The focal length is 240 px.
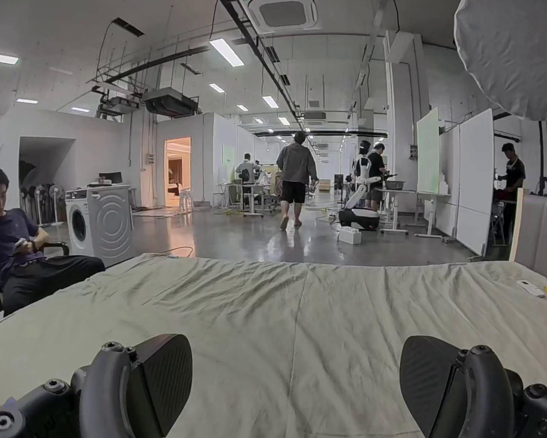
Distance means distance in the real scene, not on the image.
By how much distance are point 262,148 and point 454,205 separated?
5952mm

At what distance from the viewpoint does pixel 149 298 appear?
0.687 meters

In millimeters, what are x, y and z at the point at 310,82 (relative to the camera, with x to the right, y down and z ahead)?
(1124, -4534, 7108)

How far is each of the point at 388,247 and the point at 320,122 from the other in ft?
18.832

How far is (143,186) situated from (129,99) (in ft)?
9.224

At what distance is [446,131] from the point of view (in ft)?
10.223

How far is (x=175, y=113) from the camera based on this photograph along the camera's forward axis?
265.69 inches

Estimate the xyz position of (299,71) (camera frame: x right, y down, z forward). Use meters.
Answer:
(0.737, -4.741, 6.763)

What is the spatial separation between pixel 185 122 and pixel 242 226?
15.239 feet

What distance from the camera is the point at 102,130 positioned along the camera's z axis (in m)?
5.918

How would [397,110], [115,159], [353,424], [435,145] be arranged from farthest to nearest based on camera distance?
[115,159], [397,110], [435,145], [353,424]

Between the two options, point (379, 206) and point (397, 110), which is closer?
point (379, 206)

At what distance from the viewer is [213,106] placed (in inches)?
292.61

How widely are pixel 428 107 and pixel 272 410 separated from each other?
690.3 centimetres

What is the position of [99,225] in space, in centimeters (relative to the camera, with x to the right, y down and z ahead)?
(-176.4, 4.8, 203.6)

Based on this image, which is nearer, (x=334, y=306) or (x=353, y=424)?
(x=353, y=424)

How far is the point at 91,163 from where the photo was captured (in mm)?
5631

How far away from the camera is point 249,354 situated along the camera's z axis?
450mm

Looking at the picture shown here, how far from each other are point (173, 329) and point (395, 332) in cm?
54.6

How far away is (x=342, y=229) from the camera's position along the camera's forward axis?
10.756 ft

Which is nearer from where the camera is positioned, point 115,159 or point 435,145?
point 435,145

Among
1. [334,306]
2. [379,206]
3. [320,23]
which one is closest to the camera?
[334,306]

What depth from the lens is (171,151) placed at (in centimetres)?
736.0
